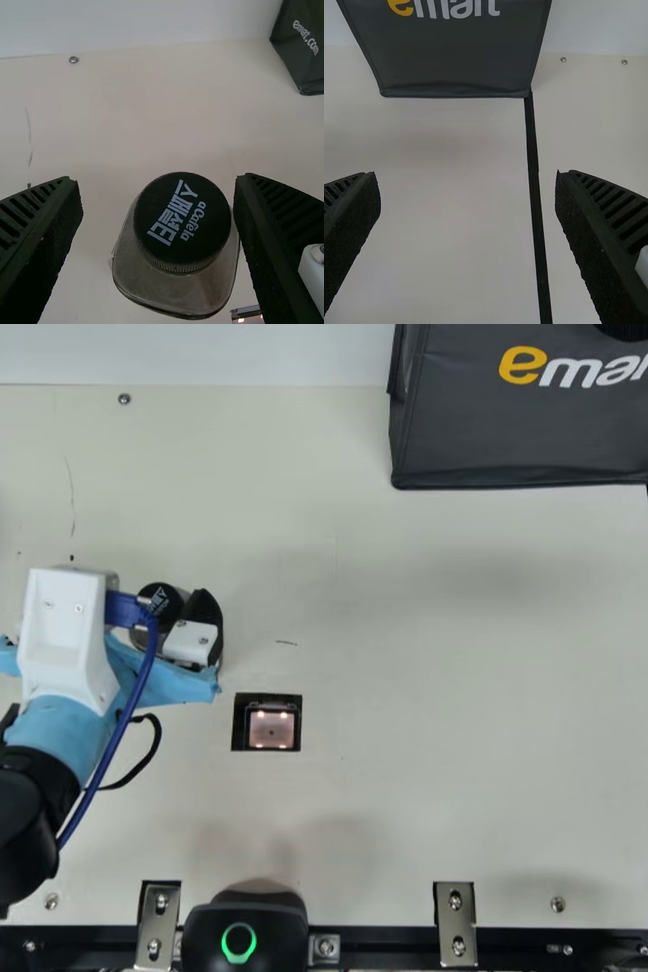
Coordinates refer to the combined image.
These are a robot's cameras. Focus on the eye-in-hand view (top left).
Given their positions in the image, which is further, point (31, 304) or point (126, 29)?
point (126, 29)

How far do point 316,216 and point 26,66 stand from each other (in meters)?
0.426

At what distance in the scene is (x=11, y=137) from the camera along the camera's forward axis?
0.328m

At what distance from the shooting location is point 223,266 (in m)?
0.124

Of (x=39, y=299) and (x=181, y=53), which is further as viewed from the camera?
(x=181, y=53)

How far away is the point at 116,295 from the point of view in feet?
0.782

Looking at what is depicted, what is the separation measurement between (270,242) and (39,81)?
0.385 meters

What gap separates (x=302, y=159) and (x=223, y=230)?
0.835 ft

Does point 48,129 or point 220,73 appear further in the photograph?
point 220,73

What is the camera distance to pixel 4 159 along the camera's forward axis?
1.026 feet

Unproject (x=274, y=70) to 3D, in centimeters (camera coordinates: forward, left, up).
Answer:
(38.3, -16.9, 13.7)

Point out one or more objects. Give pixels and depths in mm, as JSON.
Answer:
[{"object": "coffee bottle", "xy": [169, 290], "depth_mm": 117}]

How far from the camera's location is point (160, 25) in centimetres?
38.7

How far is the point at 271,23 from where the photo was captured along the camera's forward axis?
403 millimetres

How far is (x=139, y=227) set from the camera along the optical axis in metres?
0.101

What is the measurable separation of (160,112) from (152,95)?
0.106ft

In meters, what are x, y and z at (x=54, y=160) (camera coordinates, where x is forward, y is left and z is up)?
(0.311, 0.123, 0.001)

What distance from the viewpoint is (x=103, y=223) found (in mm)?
273
